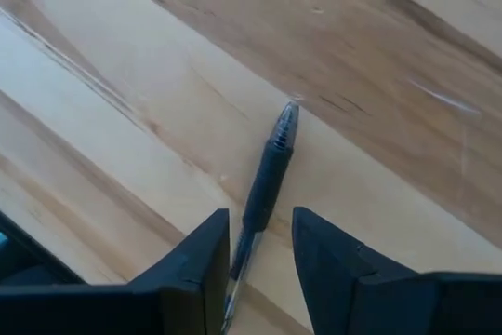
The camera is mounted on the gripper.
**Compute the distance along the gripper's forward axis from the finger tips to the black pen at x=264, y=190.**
That'd be 0.6in.

